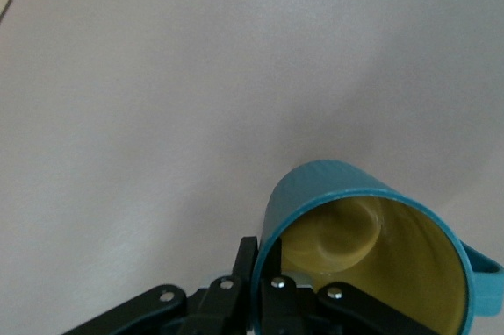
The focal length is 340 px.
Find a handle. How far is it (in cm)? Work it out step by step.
Position in the image: (490, 274)
Opposite edges: (484, 255), (494, 315)
Span in pixels = √((494 − 484)² + (315 − 255)²) = 61 px
Physical span ≈ 2.6 cm
Distance = focal length × physical span / span in pixels = 340 × 2.6 / 61 = 14.5 cm
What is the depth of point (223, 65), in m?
0.236
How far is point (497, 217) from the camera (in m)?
0.245
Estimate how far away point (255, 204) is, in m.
0.248
